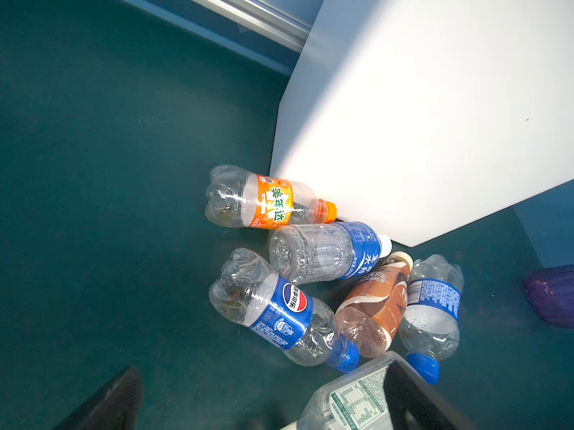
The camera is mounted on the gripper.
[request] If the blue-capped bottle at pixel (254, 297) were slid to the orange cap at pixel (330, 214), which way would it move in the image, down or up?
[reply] Up
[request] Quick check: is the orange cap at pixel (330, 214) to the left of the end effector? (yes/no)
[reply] No
